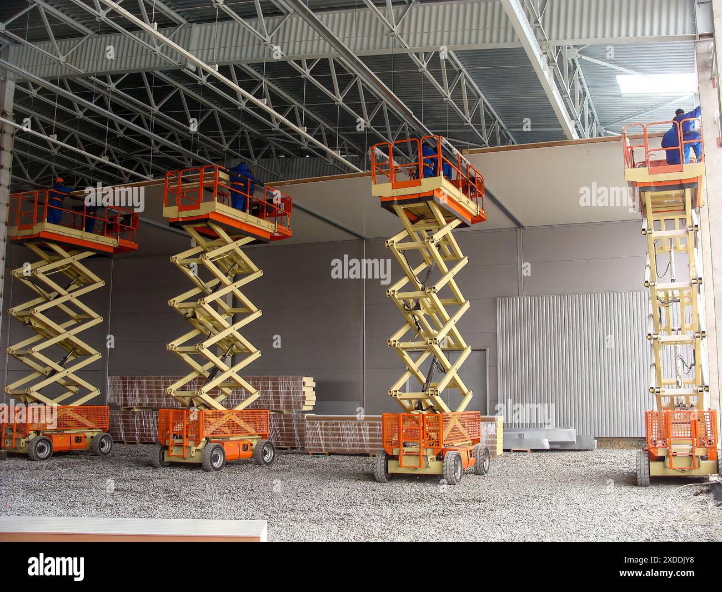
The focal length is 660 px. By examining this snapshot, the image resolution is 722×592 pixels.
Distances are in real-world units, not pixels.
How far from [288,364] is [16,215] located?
11.2 metres

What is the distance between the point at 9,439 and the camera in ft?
60.1

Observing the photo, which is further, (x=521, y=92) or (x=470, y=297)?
(x=470, y=297)

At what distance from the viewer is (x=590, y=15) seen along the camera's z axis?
13852 mm

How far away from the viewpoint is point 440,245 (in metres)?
16.4

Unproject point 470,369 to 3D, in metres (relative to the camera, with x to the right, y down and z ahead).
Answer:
(3.96, 2.68, 24.06)

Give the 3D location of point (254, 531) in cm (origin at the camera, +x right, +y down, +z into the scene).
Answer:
(-50, 110, 309)

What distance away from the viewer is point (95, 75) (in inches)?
744

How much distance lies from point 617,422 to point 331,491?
41.4ft

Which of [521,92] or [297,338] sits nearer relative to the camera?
[521,92]

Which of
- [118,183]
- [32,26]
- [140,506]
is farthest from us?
[118,183]

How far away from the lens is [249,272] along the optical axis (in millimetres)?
19641

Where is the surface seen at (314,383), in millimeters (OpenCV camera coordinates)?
(-1609, 3045, 23016)

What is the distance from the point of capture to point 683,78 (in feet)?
61.0

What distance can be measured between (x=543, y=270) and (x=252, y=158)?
12.0 m

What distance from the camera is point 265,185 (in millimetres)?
18484

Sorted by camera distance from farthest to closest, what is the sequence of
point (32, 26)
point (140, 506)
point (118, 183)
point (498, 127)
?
point (118, 183), point (498, 127), point (32, 26), point (140, 506)

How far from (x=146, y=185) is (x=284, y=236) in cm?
433

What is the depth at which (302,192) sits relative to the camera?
64.5 ft

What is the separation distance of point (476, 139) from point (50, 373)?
1646cm

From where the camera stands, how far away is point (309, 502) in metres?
10.9
